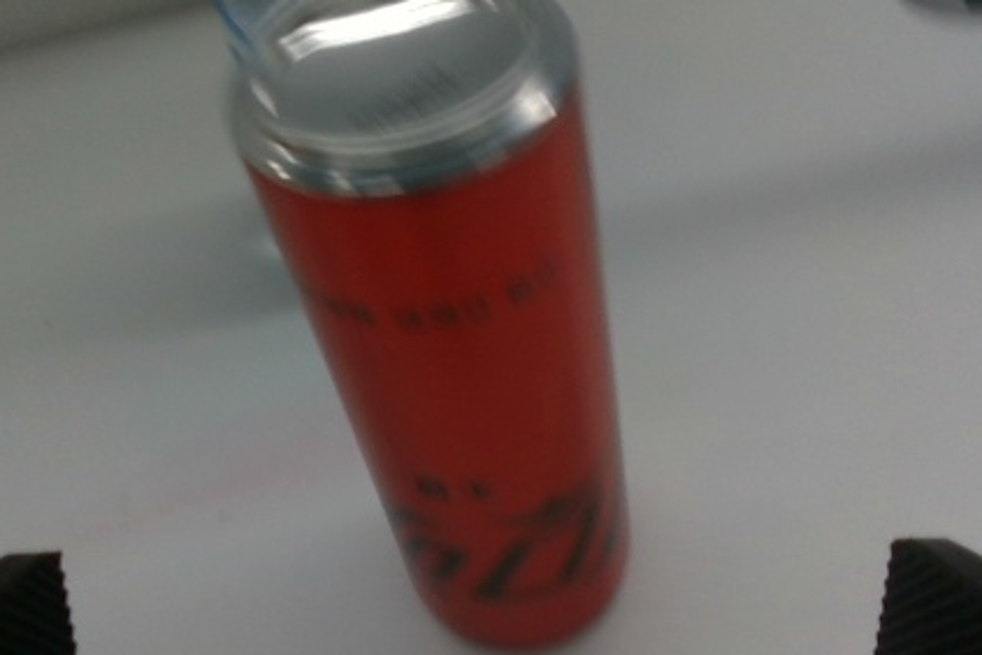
> The distance from the gripper fingertips to the can is what in centimeters?
The fingertips are 7.9 cm from the can.
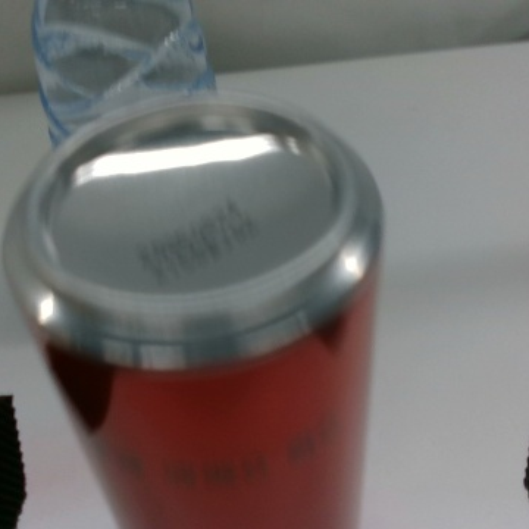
> The distance from the gripper fingertips to the bottle is what in centimeters?
The fingertips are 15.6 cm from the bottle.
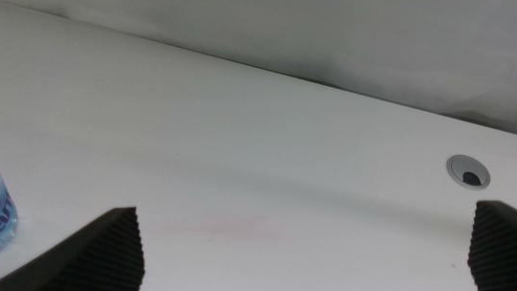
> The distance from the gripper fingertips to the bottle is what in centimeters?
The fingertips are 34.7 cm from the bottle.
